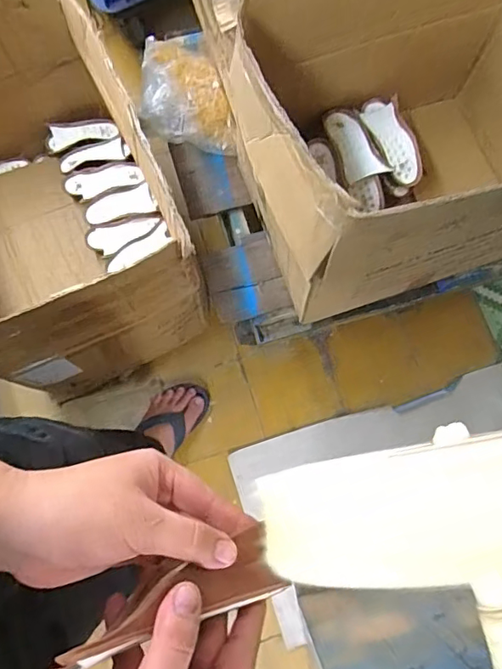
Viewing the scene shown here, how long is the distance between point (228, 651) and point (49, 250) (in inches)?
43.95

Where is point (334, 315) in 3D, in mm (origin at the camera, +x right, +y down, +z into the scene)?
(161, -36, 1023)

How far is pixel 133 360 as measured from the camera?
1.168m

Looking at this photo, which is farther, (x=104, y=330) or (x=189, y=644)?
(x=104, y=330)

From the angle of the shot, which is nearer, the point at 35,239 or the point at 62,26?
the point at 62,26

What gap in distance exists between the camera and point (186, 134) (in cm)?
107.1

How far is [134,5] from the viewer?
137.3cm

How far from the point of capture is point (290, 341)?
1.314 m

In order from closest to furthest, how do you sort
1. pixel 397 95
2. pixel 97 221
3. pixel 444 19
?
pixel 444 19, pixel 397 95, pixel 97 221

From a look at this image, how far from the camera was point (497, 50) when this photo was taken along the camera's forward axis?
0.969 metres

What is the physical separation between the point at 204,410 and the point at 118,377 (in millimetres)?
216

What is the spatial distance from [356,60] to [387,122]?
13.0 centimetres

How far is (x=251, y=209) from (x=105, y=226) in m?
0.393

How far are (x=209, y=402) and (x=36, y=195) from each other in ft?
2.195

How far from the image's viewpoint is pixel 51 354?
0.982 meters

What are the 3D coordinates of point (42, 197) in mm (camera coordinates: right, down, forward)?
(-521, -341, 1299)

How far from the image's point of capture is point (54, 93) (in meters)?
1.218

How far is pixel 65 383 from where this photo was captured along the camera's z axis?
1.135 meters

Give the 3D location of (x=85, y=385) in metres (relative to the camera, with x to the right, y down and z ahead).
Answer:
(-0.378, 0.116, 1.195)

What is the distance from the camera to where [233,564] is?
0.352 meters

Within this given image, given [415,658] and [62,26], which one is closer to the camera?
[415,658]

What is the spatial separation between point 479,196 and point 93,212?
3.055 ft

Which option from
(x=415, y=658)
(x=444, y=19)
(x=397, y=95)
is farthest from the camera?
(x=397, y=95)
